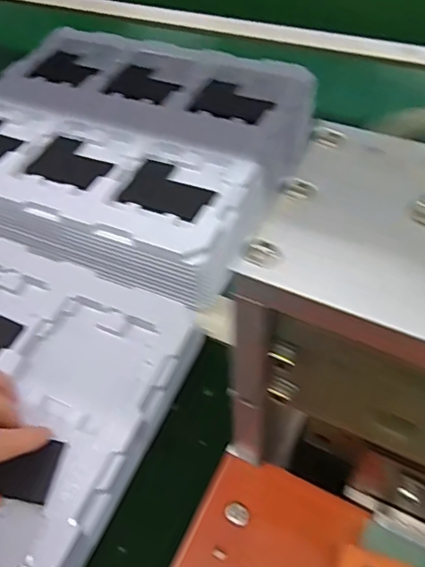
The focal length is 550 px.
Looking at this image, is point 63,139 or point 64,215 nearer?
point 64,215

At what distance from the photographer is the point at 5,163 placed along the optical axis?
1.570ft

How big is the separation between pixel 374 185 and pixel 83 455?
0.25 m

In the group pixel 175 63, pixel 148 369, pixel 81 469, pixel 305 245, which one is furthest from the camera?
pixel 175 63

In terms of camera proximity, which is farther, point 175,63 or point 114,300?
point 175,63

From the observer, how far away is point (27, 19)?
1014mm

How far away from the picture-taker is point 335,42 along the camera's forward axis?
759 millimetres

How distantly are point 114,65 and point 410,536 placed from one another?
0.51 meters

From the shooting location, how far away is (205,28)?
2.899 feet

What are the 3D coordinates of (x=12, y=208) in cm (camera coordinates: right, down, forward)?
(-16.6, -6.2, 44.8)

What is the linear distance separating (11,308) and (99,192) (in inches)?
4.62

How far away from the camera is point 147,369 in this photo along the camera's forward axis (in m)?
0.38

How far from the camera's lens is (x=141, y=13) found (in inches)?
35.85

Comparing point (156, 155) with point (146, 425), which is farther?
point (156, 155)

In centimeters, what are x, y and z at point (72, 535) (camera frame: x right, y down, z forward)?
(-8.0, 14.2, 32.2)

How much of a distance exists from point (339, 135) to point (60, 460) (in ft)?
0.85

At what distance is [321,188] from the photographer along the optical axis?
0.18m

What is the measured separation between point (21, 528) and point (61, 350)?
121mm

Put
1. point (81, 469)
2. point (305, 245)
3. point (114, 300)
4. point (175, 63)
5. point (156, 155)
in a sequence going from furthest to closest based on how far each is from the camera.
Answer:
point (175, 63), point (156, 155), point (114, 300), point (81, 469), point (305, 245)

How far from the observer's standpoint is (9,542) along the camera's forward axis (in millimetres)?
326

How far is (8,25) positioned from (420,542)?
3.563 ft

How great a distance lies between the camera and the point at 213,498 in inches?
10.05

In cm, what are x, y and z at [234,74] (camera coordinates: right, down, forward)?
(2.3, -21.5, 55.7)
